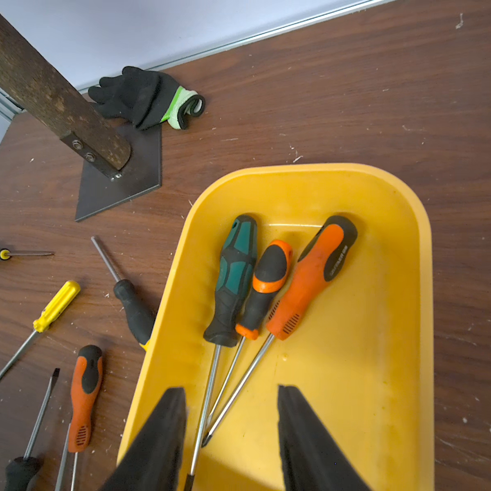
Is the storage box at pixel (387, 340) sitting left or right of the glove at pixel (149, 97) in the photo?
Answer:
right
Seen from the camera, does the yellow-handled screwdriver at pixel (57, 306) have to move closer or farther to get over to the storage box at pixel (387, 340)?
Answer:
closer
which side of the image does the yellow-handled screwdriver at pixel (57, 306) need to move toward to line up with the gripper?
Answer:
right
Looking at the storage box at pixel (387, 340), would the glove at pixel (149, 97) have to come closer to the camera or go farther from it to end up there?
Answer:
closer
